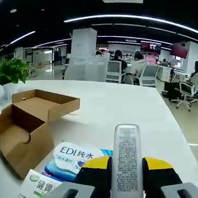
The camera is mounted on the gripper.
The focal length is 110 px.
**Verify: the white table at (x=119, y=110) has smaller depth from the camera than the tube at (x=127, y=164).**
No

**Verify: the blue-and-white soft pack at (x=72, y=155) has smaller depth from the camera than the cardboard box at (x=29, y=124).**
Yes

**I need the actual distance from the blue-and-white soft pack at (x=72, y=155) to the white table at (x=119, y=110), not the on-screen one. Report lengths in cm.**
35.9 cm

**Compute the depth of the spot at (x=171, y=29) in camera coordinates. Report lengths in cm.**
347.6 cm

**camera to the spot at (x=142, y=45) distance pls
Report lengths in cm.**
293.1 cm

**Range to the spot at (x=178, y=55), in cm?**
239.0 cm

